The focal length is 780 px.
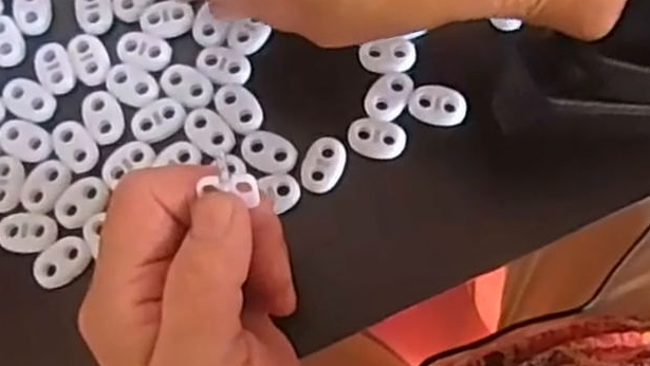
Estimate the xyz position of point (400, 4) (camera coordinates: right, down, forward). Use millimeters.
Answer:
(23, -55, 237)

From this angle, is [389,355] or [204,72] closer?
[204,72]

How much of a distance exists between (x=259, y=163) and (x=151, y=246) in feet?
0.293

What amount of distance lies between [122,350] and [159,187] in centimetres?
4.8

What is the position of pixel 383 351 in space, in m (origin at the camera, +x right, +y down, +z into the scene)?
(0.041, 0.121, 0.561)

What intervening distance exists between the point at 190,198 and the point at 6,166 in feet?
0.381

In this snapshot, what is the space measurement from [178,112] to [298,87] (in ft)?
0.191

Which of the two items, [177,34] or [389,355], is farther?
[389,355]

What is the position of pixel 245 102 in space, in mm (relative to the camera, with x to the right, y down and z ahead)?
(-32, -33, 316)

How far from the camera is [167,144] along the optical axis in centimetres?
31.2

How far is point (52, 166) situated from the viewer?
31.0 centimetres

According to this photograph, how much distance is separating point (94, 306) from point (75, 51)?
13.4cm

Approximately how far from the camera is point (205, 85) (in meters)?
0.318

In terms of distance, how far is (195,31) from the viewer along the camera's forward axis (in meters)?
0.323

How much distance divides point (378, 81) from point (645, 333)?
189 mm

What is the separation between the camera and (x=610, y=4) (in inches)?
9.00

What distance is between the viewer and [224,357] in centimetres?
21.6

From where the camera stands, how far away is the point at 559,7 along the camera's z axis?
23.1cm

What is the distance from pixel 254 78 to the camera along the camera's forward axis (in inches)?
12.57

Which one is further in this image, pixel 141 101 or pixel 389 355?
pixel 389 355

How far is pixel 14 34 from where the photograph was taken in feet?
1.066
